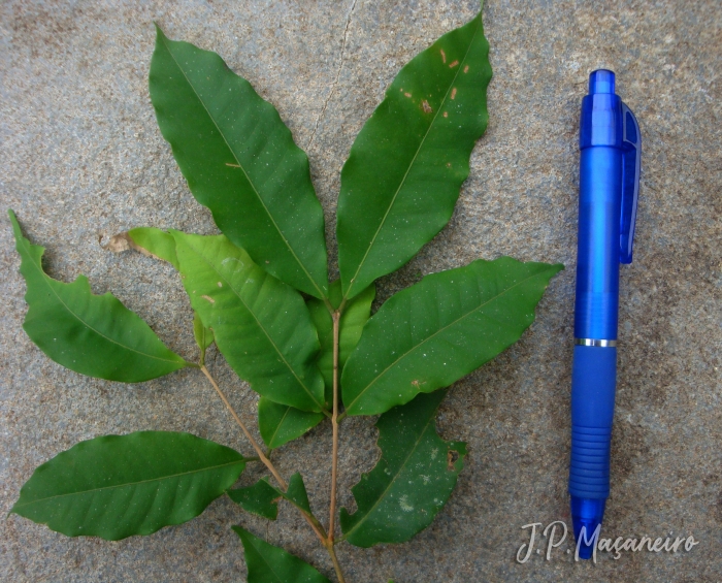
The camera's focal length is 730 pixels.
To grasp the pen clip seen at [629, 184], the gripper must open about 4 mm.
A grasp on the pen barrel seen at [599, 243] requires a jaw opening of about 11 mm.
Going straight from the pen barrel seen at [599, 243] to the pen clip seen at [629, 184] covers 23 mm.
The blue ballpoint pen seen at [598, 292] is roughly 11 mm across.
